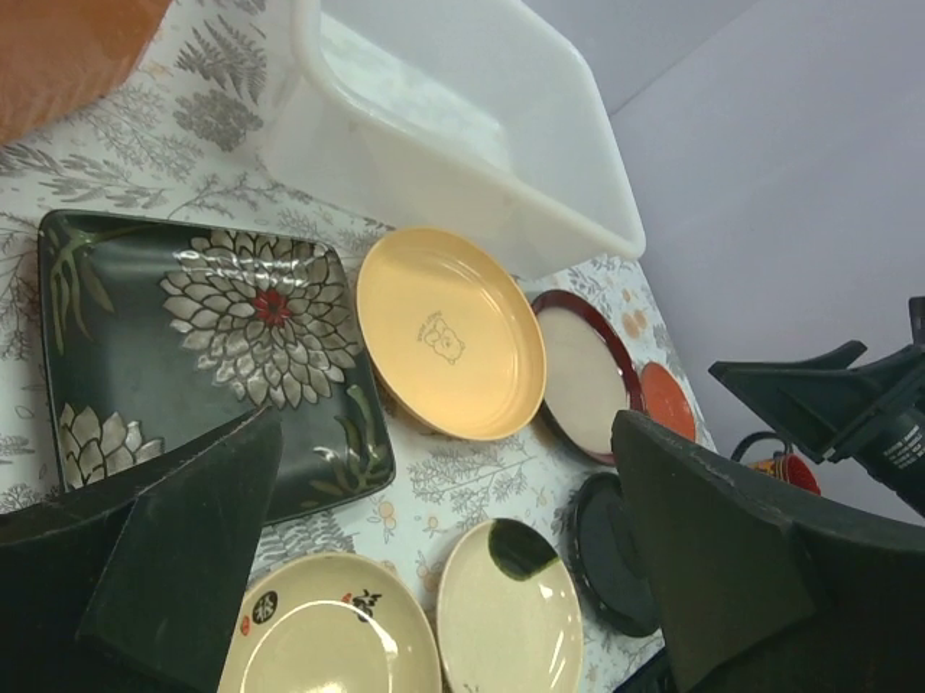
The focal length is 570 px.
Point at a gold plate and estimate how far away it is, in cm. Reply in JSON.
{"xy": [448, 324], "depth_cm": 50.5}
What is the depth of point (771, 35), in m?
0.781
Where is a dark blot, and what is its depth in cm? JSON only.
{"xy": [518, 549], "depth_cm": 45.4}
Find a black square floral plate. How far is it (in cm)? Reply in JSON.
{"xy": [181, 325], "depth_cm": 34.4}
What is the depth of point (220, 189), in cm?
41.3
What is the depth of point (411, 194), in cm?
45.8
